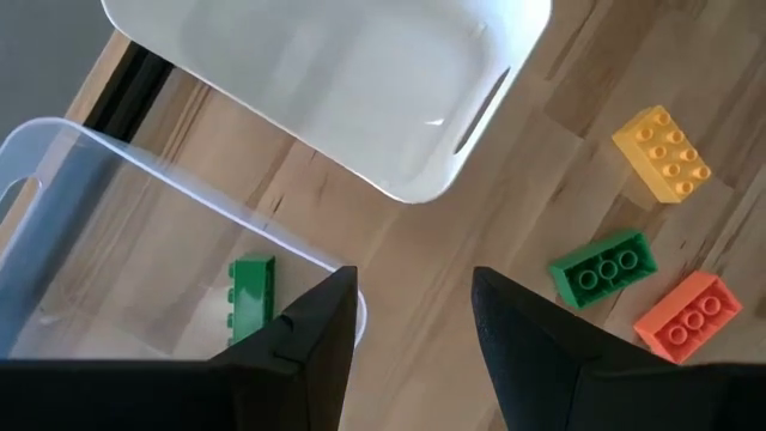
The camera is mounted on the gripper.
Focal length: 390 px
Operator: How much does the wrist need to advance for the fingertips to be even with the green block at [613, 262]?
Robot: Around 14.6 cm.
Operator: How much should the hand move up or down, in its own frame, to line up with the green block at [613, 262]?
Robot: Down 6.5 cm.
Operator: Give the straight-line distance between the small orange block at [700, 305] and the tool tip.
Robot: Around 27.7 cm.
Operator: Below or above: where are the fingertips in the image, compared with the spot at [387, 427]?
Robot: Above.
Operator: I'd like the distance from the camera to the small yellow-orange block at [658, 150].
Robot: Around 26.8 cm.
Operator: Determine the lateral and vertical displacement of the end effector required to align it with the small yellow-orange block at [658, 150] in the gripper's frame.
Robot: Right 18.0 cm / up 0.9 cm.
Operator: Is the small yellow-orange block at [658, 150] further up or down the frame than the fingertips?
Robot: Up.
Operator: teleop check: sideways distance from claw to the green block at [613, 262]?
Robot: Right 14.8 cm.
